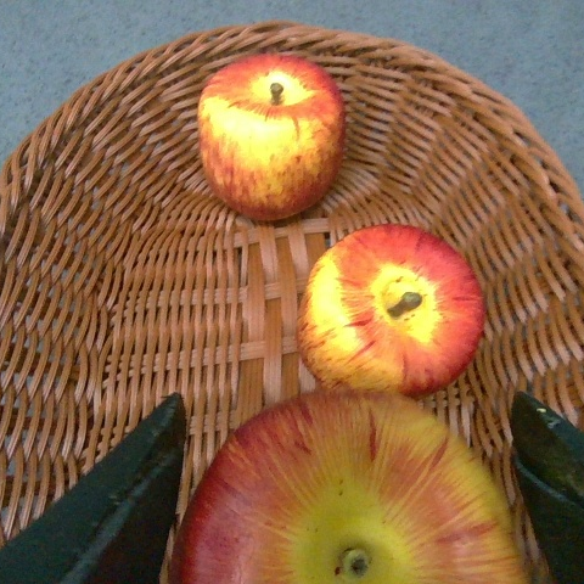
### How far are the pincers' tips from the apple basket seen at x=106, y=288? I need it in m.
About 0.160 m.

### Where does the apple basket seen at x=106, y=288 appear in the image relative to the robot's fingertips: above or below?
Above.

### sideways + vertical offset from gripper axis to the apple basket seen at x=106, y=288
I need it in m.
Left by 0.097 m; down by 0.040 m.

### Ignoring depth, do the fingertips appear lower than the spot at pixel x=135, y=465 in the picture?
No.

